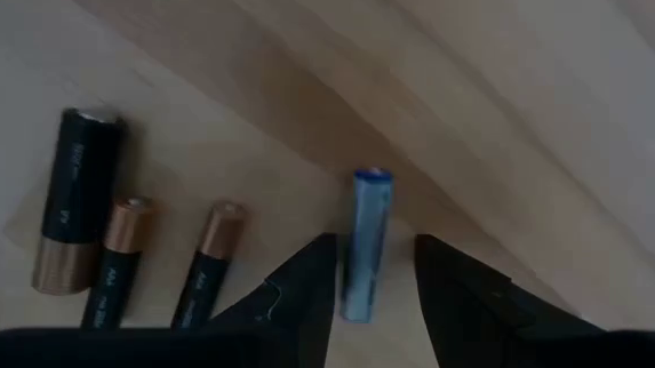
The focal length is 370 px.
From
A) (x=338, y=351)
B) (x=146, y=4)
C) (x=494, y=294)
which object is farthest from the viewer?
(x=338, y=351)

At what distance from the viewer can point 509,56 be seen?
3.73 inches

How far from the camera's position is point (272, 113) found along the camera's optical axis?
0.10 metres

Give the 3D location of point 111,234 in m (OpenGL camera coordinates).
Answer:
(-0.056, -0.013, -0.098)

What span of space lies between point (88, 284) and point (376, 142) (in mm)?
87

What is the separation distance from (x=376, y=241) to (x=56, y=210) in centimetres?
8.2

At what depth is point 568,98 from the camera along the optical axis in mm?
97

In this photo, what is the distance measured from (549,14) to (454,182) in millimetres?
49

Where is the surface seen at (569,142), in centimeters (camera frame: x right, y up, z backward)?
(6.7, 1.2, -10.0)

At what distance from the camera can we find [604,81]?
96mm

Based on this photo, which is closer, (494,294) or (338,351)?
(494,294)

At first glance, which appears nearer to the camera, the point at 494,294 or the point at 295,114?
the point at 494,294

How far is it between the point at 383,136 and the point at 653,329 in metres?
0.11

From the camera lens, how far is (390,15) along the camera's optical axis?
93 mm

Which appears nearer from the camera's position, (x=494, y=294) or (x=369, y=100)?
(x=494, y=294)

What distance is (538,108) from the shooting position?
0.10m

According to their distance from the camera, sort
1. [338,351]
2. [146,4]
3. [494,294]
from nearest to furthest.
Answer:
1. [494,294]
2. [146,4]
3. [338,351]

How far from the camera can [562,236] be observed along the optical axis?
0.11 metres

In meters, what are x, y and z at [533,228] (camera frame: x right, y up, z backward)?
(0.060, -0.013, -0.106)

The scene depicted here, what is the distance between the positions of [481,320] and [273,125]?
6.7 centimetres

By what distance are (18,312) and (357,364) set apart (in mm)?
105

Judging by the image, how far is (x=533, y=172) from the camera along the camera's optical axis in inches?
4.03

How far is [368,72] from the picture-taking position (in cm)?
9.6
